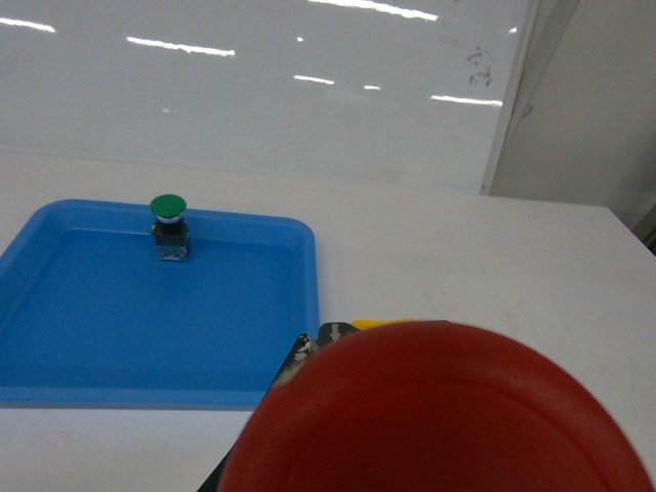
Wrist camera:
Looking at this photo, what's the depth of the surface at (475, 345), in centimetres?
7.6 cm

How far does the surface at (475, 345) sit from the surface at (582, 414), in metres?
0.020 m

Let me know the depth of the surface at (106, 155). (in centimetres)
64.3 cm

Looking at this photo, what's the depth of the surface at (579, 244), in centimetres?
68.8 cm

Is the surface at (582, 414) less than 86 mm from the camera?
yes

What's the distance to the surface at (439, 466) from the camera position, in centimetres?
5.9 cm

